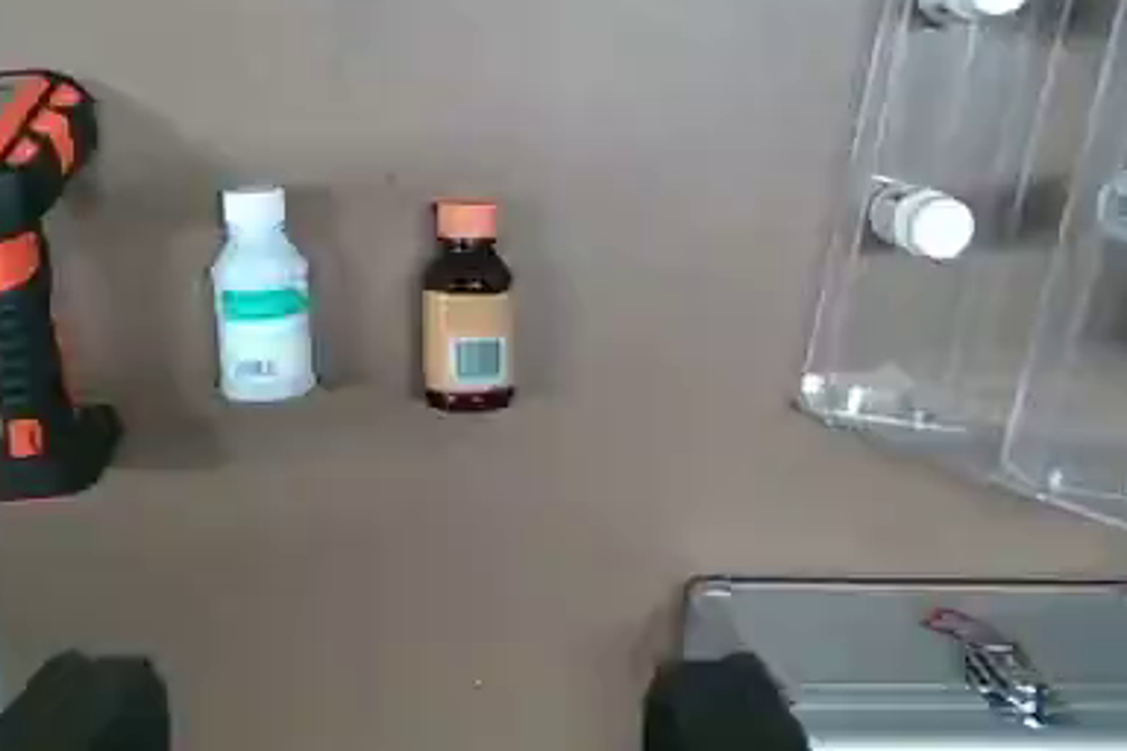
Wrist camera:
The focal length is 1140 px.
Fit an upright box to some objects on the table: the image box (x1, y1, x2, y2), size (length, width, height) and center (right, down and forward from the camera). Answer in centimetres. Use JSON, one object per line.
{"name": "brown glass bottle", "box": [423, 202, 514, 414], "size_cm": [9.6, 4.2, 4.2], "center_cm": [-4.6, -3.5, 54.7]}

